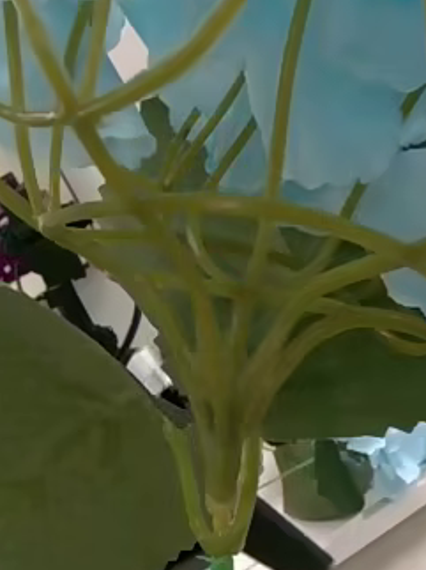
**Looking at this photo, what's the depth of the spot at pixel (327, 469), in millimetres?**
It's 623 millimetres away.

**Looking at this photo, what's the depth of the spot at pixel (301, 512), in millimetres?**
It's 662 millimetres away.

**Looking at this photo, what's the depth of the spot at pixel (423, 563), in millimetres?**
It's 551 millimetres away.

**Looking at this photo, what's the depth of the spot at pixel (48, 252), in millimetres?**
It's 965 millimetres away.

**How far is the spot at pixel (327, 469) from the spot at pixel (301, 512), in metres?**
Somewhere around 0.068 metres.

